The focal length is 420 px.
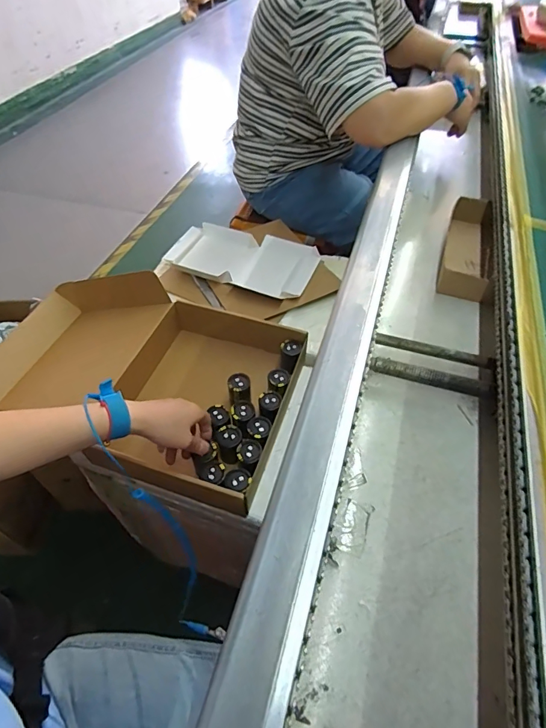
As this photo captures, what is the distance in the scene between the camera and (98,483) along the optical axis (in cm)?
67.1

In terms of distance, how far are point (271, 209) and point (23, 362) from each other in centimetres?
67.7

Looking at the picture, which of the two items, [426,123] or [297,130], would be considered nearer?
[426,123]

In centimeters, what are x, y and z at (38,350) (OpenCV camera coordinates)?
(-44.1, -2.5, 77.4)

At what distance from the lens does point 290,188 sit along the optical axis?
1.010m

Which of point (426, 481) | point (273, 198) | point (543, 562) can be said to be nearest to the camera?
point (543, 562)

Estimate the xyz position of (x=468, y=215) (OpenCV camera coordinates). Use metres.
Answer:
(0.356, -0.271, 0.774)

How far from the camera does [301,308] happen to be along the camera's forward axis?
0.801 metres

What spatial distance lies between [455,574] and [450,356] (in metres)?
0.254

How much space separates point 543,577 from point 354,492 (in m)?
0.182

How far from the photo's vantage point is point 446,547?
1.369 feet

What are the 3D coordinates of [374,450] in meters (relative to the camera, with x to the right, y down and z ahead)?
(0.115, 0.098, 0.484)

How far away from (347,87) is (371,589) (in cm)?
77.1

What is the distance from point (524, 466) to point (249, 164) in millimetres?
916

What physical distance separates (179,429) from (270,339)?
0.907 feet

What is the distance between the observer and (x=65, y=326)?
0.808m

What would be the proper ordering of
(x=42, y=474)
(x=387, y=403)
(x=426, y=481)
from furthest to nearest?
(x=42, y=474) → (x=387, y=403) → (x=426, y=481)

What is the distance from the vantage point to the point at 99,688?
0.374m

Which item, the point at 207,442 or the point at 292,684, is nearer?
the point at 292,684

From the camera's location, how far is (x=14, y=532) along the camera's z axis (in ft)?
3.115

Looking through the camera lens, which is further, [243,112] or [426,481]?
[243,112]

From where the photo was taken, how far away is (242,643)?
0.877ft

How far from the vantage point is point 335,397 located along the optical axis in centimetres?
39.0
